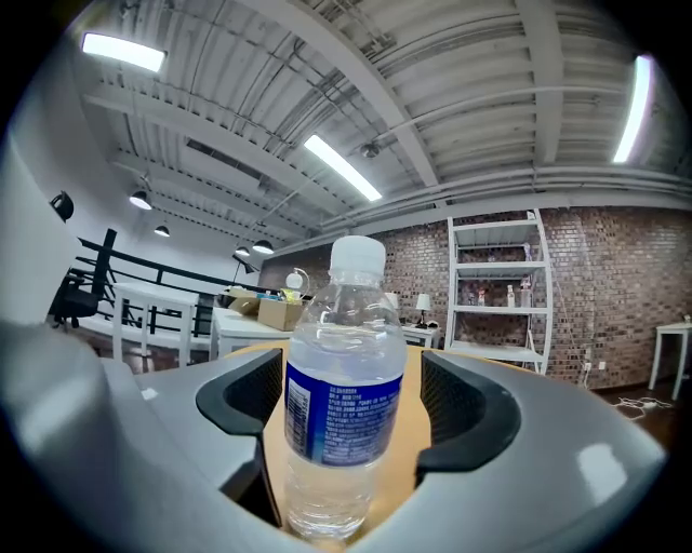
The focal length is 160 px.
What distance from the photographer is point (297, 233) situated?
4625 mm

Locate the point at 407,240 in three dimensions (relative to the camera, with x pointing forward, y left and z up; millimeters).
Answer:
(2662, -1000, 556)

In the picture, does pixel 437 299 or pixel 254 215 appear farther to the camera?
pixel 254 215

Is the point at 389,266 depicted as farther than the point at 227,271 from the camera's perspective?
No

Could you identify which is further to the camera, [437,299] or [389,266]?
[389,266]

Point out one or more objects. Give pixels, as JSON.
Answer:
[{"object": "bottle", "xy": [344, 400]}]

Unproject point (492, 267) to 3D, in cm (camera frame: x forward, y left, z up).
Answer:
(128.6, -140.6, 5.4)

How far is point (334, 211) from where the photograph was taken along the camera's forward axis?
3.174 meters

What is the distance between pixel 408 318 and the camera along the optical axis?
2352 millimetres

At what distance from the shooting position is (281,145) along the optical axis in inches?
76.43

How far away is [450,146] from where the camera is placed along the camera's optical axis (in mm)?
1570

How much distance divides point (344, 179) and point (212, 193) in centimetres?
302.8

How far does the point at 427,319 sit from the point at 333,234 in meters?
2.768

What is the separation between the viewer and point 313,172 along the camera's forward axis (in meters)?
2.506

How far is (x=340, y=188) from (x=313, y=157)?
2.696ft

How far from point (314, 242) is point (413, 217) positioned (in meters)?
2.847

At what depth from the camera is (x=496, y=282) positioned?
1644mm

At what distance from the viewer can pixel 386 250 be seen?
289.1 centimetres
